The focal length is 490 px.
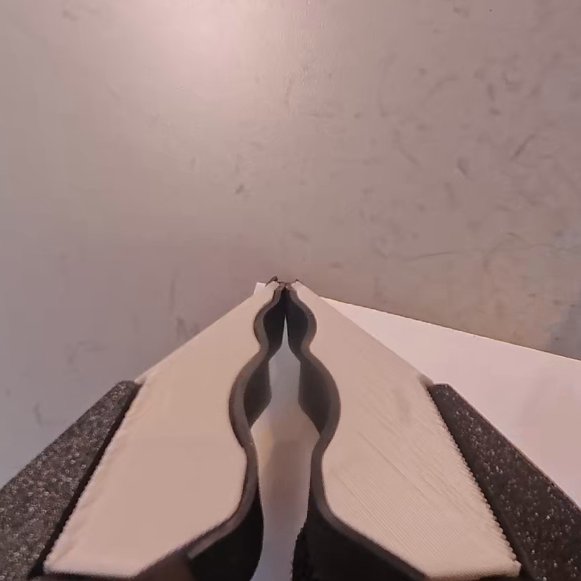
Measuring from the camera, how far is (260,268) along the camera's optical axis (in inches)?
6.23

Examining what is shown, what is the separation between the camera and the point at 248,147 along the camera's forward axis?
17.1 cm

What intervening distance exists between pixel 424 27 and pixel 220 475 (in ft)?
0.540

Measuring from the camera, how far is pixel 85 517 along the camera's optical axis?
6.8 cm

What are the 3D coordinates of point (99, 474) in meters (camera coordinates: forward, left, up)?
(0.075, 0.030, -0.030)

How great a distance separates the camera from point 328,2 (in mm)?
184

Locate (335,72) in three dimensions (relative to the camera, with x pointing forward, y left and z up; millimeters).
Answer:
(176, -16, 71)

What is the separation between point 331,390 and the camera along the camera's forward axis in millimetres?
95

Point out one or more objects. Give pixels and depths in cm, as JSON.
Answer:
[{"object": "scuffed grey tabletop", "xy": [151, 44], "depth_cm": 18.6}]

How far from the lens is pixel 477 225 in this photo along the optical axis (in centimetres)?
15.5

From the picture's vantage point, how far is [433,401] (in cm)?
9.1

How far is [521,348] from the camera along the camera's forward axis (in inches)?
5.63
